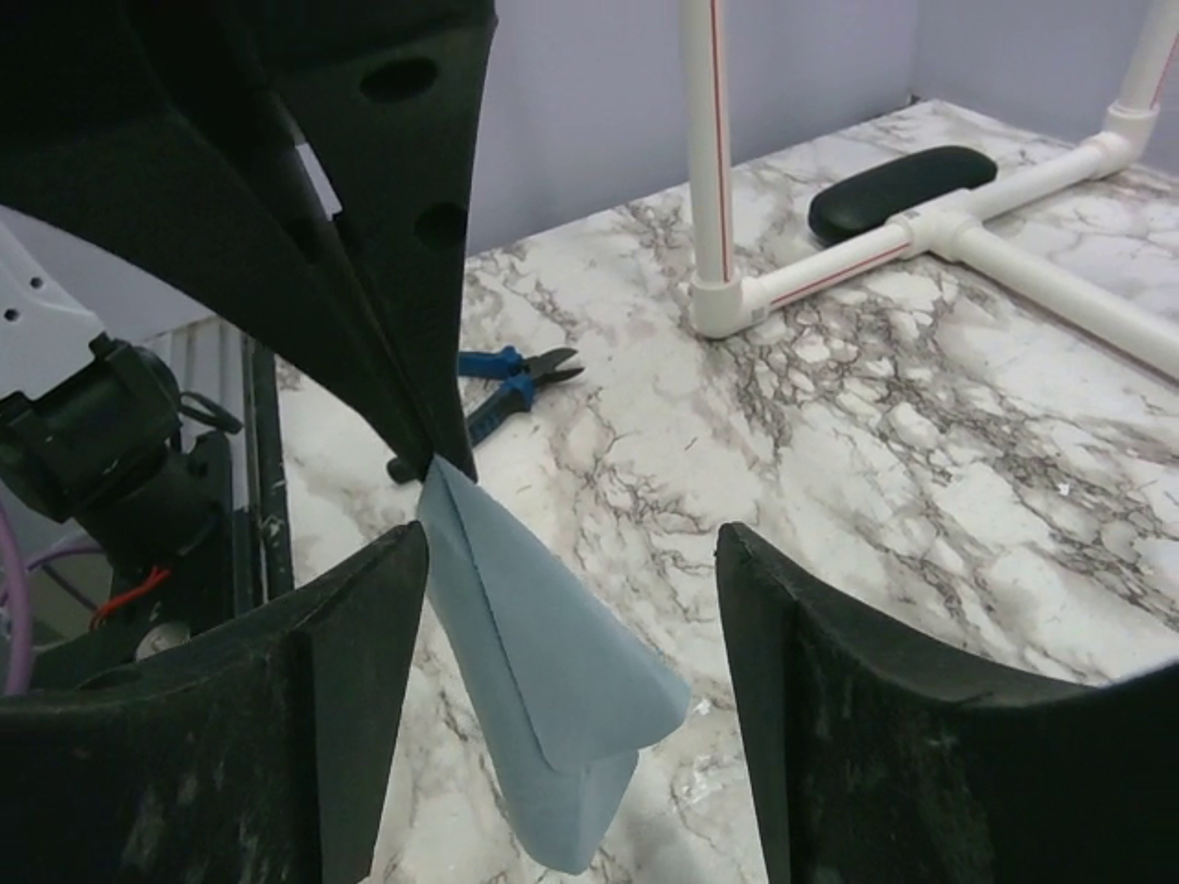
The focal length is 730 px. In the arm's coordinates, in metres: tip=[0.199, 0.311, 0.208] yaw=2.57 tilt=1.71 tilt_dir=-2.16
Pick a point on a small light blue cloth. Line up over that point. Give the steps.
Small light blue cloth: at (571, 695)
Spot straight below the gripper: (566, 541)
Offset right in the picture ≈ -0.008 m
Offset up in the picture ≈ -0.005 m
Picture right, in the arm's axes = (cos(yaw), sin(yaw)) = (cos(2.57), sin(2.57)) = (-0.841, 0.541)
Picture up, in the arm's axes = (-sin(yaw), cos(yaw)) = (-0.541, -0.841)
Move = offset right * picture right + offset up * picture up = -0.008 * (-0.841, 0.541) + (-0.005) * (-0.541, -0.841) = (0.009, 0.000) m
New position = tip + move = (0.199, 0.311) + (0.009, 0.000) = (0.208, 0.311) m
Distance to move = sqrt(0.009^2 + 0.000^2) = 0.009 m
Lined up before the move (within 0.02 m)? 0.009 < 0.02, so yes
